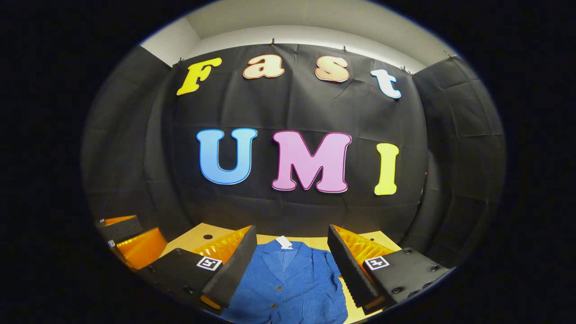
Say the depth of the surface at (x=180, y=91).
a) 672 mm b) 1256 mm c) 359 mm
a
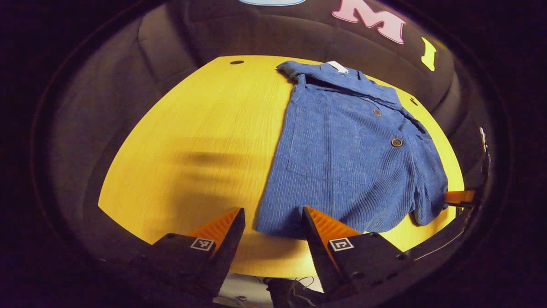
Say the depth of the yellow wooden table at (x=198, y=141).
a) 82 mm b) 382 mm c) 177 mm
c
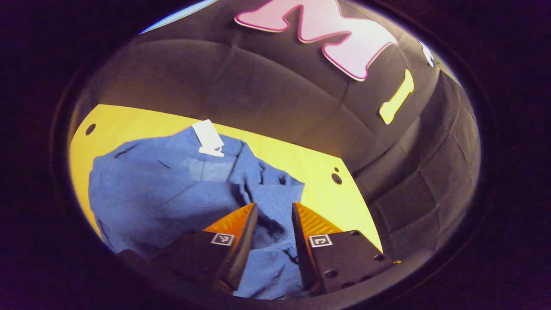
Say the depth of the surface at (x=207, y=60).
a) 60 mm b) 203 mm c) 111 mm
b
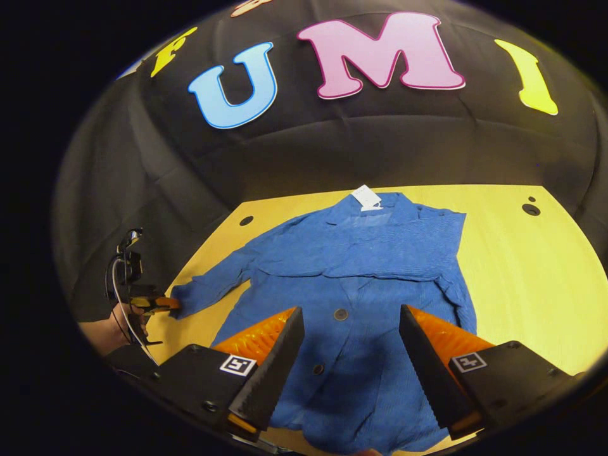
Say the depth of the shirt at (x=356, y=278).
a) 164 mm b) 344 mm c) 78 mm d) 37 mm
b
